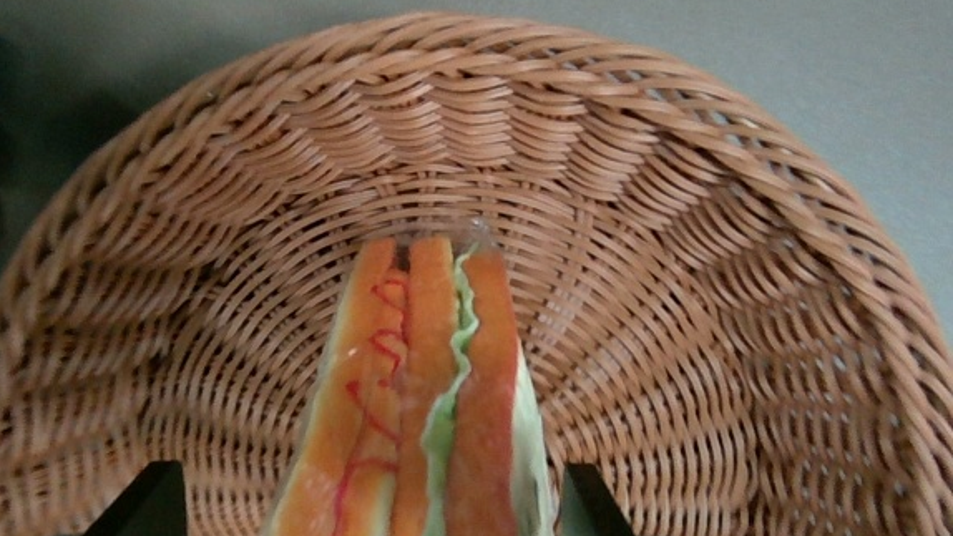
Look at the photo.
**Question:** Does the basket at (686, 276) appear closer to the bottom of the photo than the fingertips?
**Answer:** No

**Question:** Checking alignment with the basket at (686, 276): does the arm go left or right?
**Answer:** Right

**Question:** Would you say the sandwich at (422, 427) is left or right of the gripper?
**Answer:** Right

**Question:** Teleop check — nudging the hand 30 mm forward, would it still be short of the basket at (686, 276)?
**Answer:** Yes

